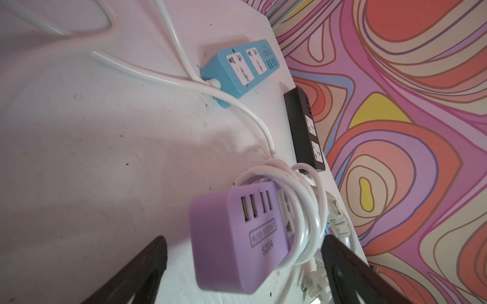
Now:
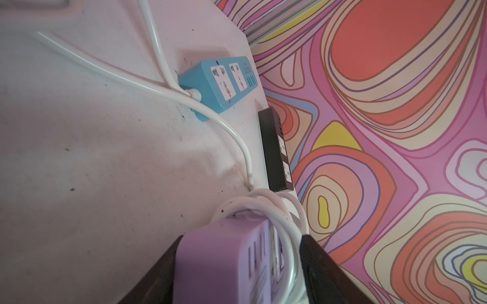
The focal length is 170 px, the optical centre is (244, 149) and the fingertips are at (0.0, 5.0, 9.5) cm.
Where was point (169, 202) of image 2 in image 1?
[198, 176]
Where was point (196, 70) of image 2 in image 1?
[213, 61]
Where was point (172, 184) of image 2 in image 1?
[200, 162]
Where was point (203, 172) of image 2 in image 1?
[227, 152]
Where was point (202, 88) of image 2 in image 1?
[220, 77]
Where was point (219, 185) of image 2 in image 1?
[243, 162]
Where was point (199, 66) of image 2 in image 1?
[216, 56]
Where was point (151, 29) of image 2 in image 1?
[173, 32]
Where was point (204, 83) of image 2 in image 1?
[221, 72]
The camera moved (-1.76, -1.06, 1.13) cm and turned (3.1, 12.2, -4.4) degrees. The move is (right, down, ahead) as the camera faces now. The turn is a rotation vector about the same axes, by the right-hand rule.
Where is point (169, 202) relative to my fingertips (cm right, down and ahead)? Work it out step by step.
In image 1: (198, 176)
Lens distortion: small, but non-square pixels can throw off triangulation
Estimated depth: about 12.5 cm
Right of the camera: about -5.5 cm
Down from the camera: about 3.6 cm
From the fingertips = (right, down, depth) - fingertips = (-5.5, 3.6, 12.5) - (0.0, 5.0, 9.5) = (-5.5, -1.4, 3.0) cm
Would closing now pinch that exact spot? no
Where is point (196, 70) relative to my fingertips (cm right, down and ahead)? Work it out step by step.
In image 1: (213, 61)
Lens distortion: small, but non-square pixels can throw off triangulation
Estimated depth: about 16.1 cm
Right of the camera: about -4.5 cm
Down from the camera: about -7.1 cm
From the fingertips = (right, down, depth) - fingertips = (-4.5, -7.1, 16.1) - (0.0, 5.0, 9.5) = (-4.5, -12.1, 6.6) cm
Would closing now pinch that exact spot? no
